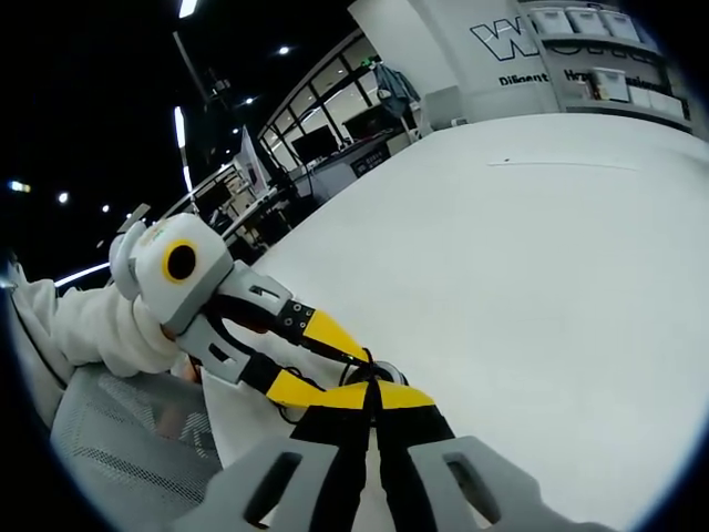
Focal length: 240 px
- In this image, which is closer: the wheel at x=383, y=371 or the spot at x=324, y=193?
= wheel at x=383, y=371
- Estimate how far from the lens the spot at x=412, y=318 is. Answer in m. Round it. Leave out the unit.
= 0.18
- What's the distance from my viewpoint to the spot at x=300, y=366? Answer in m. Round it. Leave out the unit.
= 0.20
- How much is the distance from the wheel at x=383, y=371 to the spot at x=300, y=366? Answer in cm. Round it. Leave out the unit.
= 10
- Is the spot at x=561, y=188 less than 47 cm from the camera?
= yes
